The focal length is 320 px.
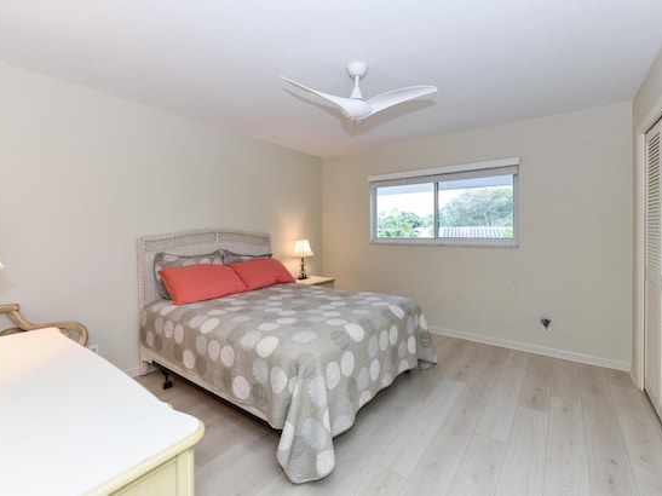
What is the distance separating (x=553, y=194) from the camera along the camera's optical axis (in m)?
3.01

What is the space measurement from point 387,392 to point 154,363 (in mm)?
1938

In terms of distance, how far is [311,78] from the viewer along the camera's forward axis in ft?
7.40

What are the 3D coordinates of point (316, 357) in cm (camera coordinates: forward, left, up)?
(165, 7, -56)

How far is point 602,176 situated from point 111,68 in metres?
3.91

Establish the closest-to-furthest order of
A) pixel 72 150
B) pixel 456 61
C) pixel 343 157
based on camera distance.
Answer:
pixel 456 61 < pixel 72 150 < pixel 343 157

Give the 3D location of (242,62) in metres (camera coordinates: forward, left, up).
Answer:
(2.08, 0.56, 1.18)

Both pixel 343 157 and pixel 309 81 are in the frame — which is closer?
pixel 309 81

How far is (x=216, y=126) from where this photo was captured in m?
3.34

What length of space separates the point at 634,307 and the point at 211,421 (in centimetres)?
333

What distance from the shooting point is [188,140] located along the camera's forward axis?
3.12m

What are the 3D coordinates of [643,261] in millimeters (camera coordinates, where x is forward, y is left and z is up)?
(2342, -2322, -103)

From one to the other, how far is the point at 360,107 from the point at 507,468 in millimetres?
2110

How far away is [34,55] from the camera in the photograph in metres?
2.06

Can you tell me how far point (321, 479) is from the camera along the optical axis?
1596 millimetres

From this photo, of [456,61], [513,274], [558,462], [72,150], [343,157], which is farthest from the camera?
[343,157]

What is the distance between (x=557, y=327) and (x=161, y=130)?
408cm

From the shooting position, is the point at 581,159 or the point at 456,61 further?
the point at 581,159

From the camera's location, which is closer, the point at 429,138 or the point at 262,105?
the point at 262,105

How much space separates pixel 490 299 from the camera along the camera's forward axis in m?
3.38

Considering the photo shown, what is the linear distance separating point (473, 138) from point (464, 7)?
79.7 inches

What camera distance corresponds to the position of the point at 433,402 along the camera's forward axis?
2.28 meters

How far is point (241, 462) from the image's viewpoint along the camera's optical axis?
5.69 ft
